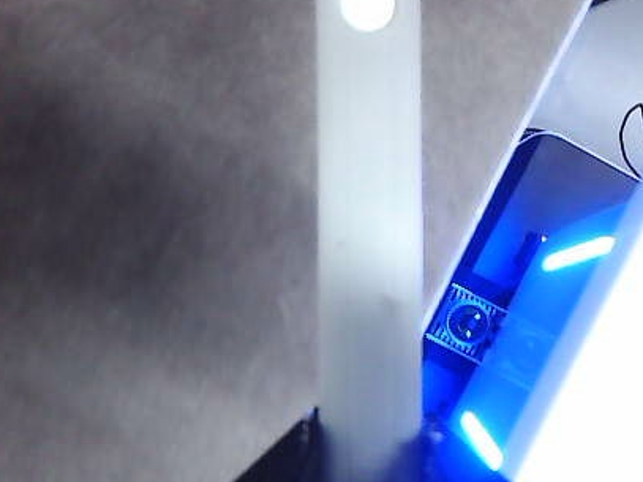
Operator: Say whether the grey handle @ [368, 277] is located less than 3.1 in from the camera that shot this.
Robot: No
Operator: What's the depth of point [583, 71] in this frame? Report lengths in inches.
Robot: About 43.1 in
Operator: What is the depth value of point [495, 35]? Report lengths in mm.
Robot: About 241 mm
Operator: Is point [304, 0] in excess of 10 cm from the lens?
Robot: Yes
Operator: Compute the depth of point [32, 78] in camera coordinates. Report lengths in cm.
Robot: About 23.3 cm
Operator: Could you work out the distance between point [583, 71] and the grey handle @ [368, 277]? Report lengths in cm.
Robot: About 109.1 cm
